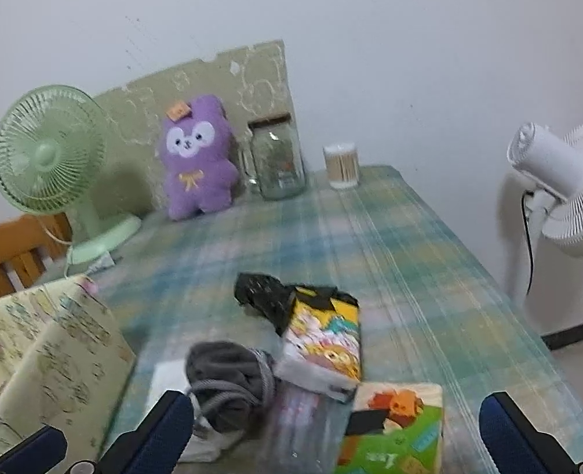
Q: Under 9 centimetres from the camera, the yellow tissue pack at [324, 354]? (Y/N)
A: N
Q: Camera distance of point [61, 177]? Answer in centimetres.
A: 49.1
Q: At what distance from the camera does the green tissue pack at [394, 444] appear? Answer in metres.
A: 0.154
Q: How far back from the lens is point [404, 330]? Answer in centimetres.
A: 26.6
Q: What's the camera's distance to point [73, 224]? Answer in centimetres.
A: 74.1
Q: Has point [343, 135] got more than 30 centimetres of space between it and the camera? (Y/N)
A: Y
